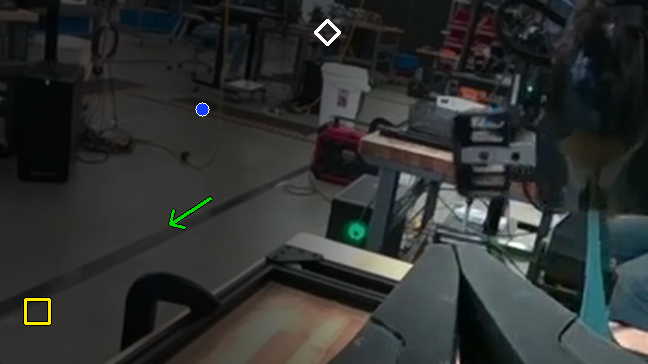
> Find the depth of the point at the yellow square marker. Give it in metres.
2.26 meters
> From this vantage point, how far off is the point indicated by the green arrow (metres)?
3.17 meters
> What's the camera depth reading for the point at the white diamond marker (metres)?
5.28 meters
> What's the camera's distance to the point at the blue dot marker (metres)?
5.50 meters
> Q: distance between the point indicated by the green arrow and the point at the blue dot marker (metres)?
2.50 meters
